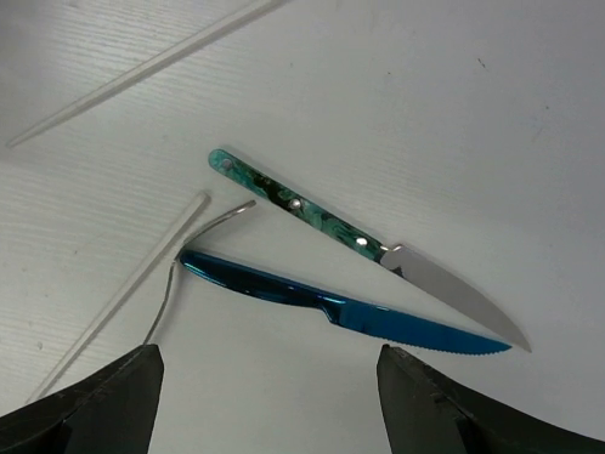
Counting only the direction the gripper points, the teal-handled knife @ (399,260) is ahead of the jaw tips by 4.9 in.
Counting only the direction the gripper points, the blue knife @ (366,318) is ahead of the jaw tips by 4.0 in.
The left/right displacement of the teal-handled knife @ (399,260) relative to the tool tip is 3.2 in to the right.
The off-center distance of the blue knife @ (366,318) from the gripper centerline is 2.4 in to the right.
